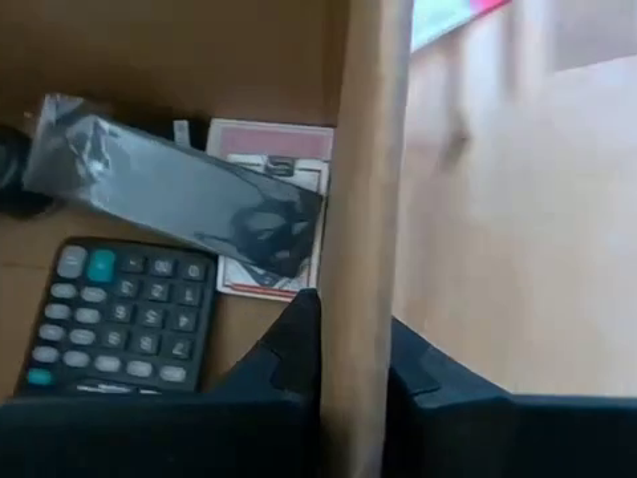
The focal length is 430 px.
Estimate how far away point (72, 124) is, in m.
0.22
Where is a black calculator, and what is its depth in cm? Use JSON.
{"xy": [126, 306], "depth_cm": 21.2}
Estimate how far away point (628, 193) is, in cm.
22.9
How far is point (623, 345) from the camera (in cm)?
21.5
